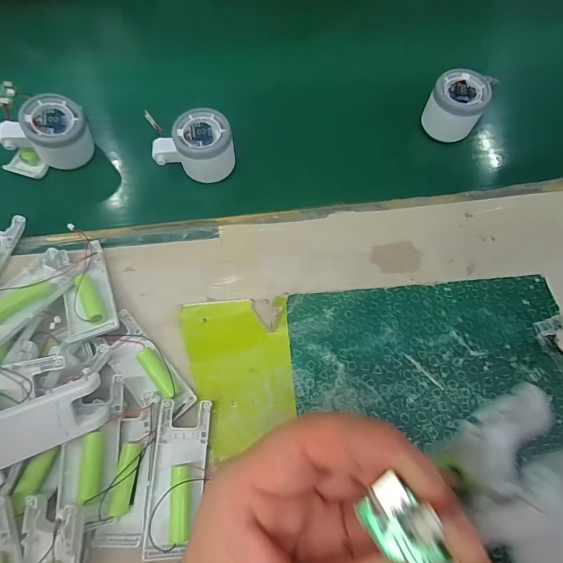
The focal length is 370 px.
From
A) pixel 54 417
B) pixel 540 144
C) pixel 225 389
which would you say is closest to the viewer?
pixel 54 417

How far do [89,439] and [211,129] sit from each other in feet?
0.993

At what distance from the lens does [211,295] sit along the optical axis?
0.350 metres

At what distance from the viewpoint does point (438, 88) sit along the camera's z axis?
406mm

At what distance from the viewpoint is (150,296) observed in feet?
1.151

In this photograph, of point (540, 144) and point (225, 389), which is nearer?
point (225, 389)

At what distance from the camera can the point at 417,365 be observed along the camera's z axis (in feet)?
1.075

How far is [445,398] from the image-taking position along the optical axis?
0.318 meters

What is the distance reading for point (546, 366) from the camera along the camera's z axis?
1.072 feet

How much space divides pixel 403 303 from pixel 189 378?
20.4 centimetres

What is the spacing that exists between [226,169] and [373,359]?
0.835 ft

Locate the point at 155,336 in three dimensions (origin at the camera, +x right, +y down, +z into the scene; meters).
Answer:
(-0.113, 0.049, 0.336)

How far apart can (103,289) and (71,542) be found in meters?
0.186

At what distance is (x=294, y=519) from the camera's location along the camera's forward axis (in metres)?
0.112

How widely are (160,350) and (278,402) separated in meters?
0.113

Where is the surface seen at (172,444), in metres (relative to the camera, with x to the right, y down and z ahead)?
(-0.085, 0.127, 0.292)

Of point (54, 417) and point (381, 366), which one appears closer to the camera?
point (54, 417)

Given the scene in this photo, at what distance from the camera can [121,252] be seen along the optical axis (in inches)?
14.39

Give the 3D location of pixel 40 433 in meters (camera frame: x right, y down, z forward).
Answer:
(-0.159, 0.101, 0.248)

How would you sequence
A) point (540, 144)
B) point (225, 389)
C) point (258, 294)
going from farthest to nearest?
point (540, 144) → point (258, 294) → point (225, 389)

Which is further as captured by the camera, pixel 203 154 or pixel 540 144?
pixel 540 144

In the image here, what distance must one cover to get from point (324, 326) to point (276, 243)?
96 millimetres

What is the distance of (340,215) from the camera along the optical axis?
1.258ft
